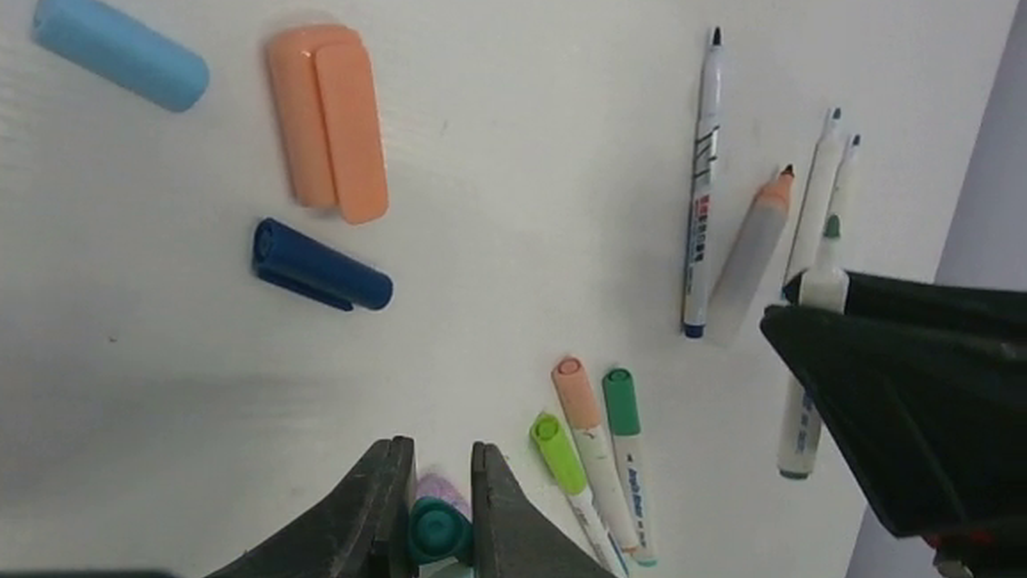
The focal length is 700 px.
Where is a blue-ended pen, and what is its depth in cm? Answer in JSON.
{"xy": [697, 278], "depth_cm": 32.1}
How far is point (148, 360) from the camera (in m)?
0.162
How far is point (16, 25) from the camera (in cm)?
12.8
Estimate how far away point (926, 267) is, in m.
0.628
